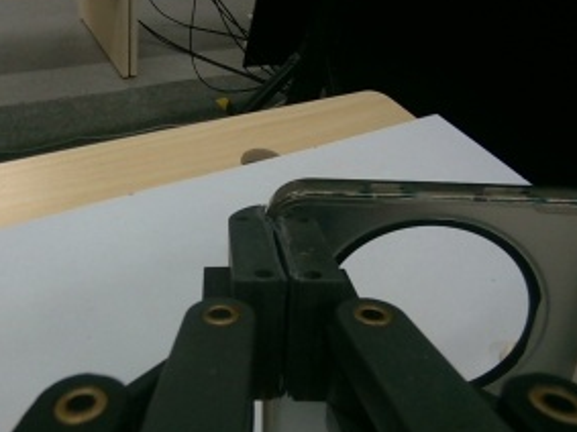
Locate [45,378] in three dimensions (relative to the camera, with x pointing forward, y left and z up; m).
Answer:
(0.242, 0.142, -0.095)

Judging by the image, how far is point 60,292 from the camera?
0.923ft

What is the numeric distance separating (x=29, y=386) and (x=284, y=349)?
0.740 feet

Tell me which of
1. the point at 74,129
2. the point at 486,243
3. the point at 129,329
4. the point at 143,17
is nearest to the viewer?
the point at 129,329

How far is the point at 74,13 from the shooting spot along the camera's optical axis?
190.0cm

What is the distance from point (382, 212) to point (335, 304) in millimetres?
40

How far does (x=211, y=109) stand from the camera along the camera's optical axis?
1.61m

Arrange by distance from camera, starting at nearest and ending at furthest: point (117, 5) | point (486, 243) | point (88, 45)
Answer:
1. point (486, 243)
2. point (117, 5)
3. point (88, 45)

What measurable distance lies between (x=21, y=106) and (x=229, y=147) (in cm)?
127.2

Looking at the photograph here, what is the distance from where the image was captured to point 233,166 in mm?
447

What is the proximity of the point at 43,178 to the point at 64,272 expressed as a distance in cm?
12.6

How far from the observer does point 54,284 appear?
28.4 cm

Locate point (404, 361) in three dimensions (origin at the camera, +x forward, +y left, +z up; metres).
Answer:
(0.063, -0.016, -0.020)

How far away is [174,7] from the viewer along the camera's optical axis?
214.8 cm

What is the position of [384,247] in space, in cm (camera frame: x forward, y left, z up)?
(38.9, -8.0, -2.7)

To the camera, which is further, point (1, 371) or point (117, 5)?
point (117, 5)

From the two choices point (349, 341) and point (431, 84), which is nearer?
point (349, 341)

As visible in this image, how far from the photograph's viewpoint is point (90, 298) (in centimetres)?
28.4

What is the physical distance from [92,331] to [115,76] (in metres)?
1.58

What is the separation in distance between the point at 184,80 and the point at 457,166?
1430 mm

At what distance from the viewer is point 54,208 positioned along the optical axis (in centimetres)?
35.3

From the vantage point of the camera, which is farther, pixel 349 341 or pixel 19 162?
pixel 19 162

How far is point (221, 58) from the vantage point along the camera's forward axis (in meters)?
1.88
